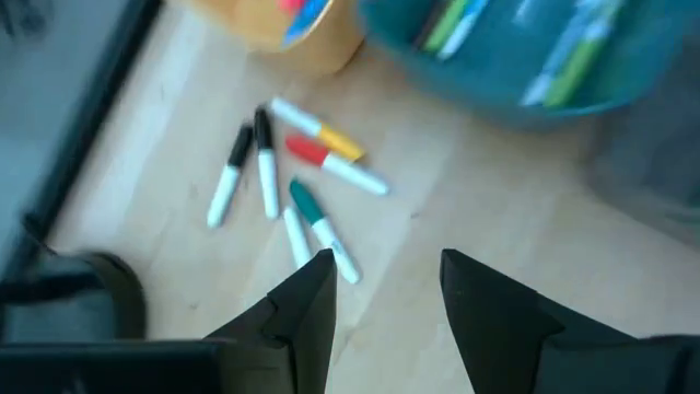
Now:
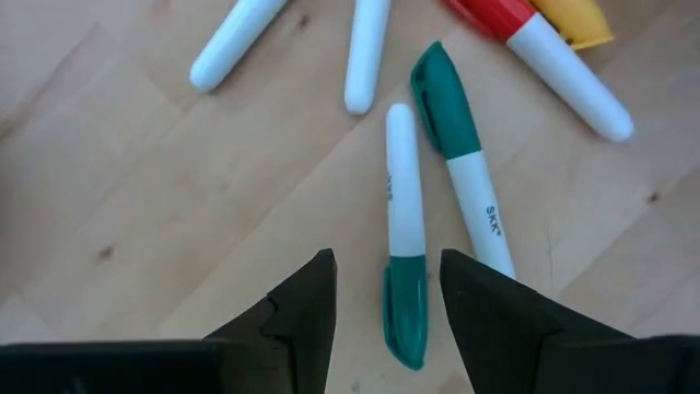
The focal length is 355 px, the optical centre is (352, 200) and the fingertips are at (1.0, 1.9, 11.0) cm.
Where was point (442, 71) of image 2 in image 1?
[297, 190]
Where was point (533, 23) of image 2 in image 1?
[329, 157]
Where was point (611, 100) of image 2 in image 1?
[372, 179]
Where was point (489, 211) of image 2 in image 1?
[333, 244]
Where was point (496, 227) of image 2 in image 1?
[337, 250]
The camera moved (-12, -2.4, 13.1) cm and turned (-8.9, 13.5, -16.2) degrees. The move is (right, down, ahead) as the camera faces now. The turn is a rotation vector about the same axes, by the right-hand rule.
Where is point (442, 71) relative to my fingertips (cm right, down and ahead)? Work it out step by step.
Match in image 1: (297, 190)
Lens distortion: small
Without the rotation = (297, 190) rotated by (8.9, -13.5, 16.2) degrees = (219, 103)
Disparity in x = 219 - 442 = -223 px
Pixels from centre = 219 - 352 = -133 px
Depth = (focal length * move right - pixels from centre * move ahead) / disparity = (355 * (-12) - (-133) * 13.1) / (-223) = (-4260 - (-1742.3)) / (-223) = -2517.7 / (-223) = 11.3 cm
Right of the camera = (x - centre x) * depth / focal length = (442 - 352) * 11.3 / 355 = 2.9 cm
Down from the camera = (y - centre y) * depth / focal length = (71 - 200) * 11.3 / 355 = -4.1 cm
From the fingertips = (right, down, depth) - fingertips = (2.9, -4.1, 11.3) - (1.0, 1.9, 11.0) = (1.9, -6.0, 0.3) cm
Is that point where the fingertips would close? no
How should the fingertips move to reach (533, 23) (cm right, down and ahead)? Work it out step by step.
Match in image 1: (329, 157)
Lens distortion: small
Without the rotation = (329, 157) rotated by (8.9, -13.5, 16.2) degrees = (263, 80)
Disparity in x = 263 - 533 = -270 px
Pixels from centre = 263 - 352 = -89 px
Depth = (focal length * move right - pixels from centre * move ahead) / disparity = (355 * (-12) - (-89) * 13.1) / (-270) = (-4260 - (-1165.9)) / (-270) = -3094.1 / (-270) = 11.5 cm
Right of the camera = (x - centre x) * depth / focal length = (533 - 352) * 11.5 / 355 = 5.9 cm
Down from the camera = (y - centre y) * depth / focal length = (23 - 200) * 11.5 / 355 = -5.7 cm
From the fingertips = (right, down, depth) - fingertips = (5.9, -5.7, 11.5) - (1.0, 1.9, 11.0) = (4.9, -7.6, 0.5) cm
Is that point where the fingertips would close? no
